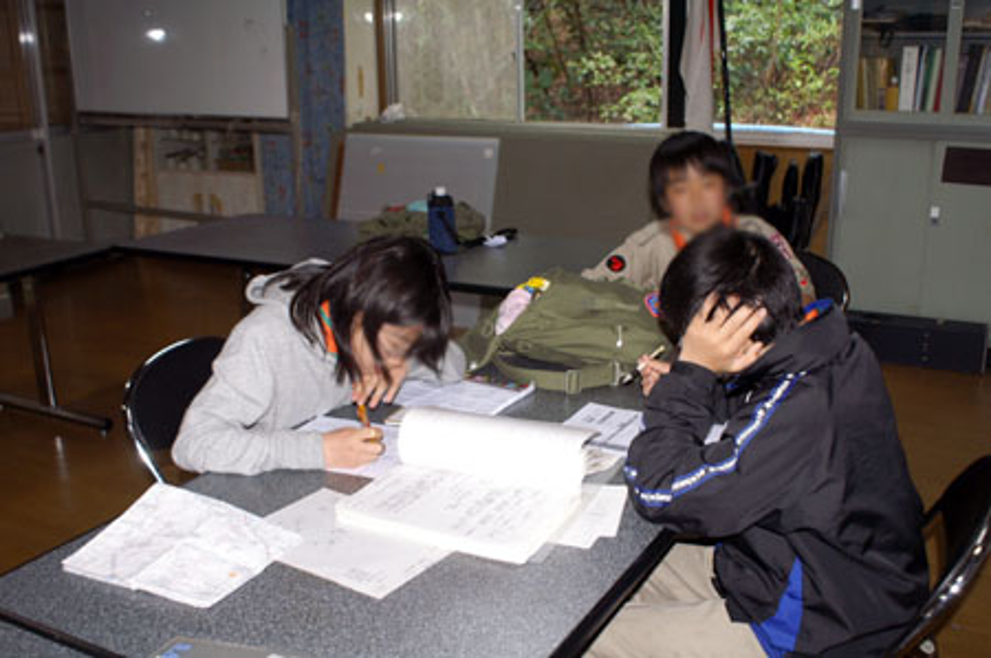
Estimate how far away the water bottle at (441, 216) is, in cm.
371.6
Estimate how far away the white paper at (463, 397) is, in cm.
239.2
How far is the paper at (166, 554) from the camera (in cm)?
179.0
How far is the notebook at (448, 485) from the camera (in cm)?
186.3
